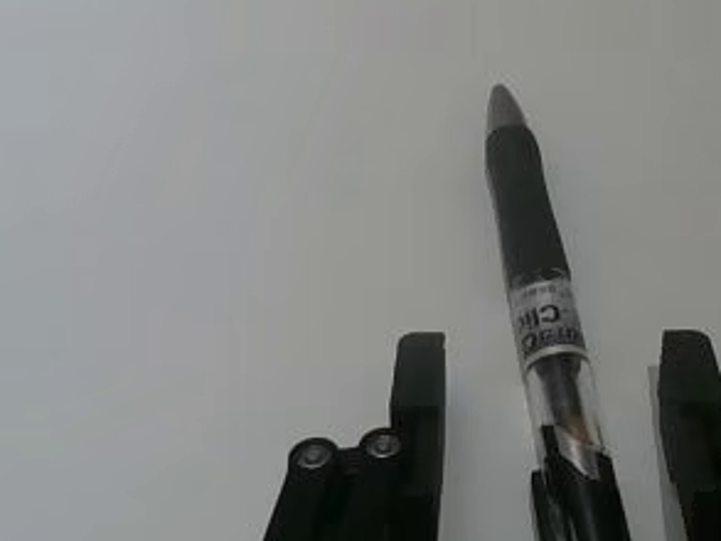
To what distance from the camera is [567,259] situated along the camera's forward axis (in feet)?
0.61

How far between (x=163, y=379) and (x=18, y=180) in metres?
0.06

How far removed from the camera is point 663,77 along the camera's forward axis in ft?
0.72

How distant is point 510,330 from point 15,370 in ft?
0.31

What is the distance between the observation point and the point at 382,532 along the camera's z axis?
0.14 m

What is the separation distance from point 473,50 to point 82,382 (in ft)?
0.38

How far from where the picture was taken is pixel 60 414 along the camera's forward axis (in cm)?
18.9

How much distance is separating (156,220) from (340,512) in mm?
91

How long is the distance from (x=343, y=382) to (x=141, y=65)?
0.10 meters

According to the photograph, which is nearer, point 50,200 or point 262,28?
point 50,200

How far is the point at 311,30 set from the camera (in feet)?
0.80

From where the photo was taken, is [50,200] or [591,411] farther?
[50,200]

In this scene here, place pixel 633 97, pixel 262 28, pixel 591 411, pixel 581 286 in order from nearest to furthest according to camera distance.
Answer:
1. pixel 591 411
2. pixel 581 286
3. pixel 633 97
4. pixel 262 28

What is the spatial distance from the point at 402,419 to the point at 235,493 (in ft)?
0.12

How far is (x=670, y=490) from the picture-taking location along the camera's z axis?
0.17m

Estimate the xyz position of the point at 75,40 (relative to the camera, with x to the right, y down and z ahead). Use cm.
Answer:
(-7.0, -5.8, 25.0)

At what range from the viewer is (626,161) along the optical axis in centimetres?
20.7

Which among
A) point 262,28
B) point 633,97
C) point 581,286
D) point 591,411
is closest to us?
point 591,411

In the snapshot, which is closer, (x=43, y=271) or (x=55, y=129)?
(x=43, y=271)

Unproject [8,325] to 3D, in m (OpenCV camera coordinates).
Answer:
(-0.067, 0.010, 0.202)

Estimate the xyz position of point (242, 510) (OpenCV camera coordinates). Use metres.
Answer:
(-0.019, 0.040, 0.174)

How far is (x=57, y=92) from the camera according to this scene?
23.9 cm

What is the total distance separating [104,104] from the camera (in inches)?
9.25
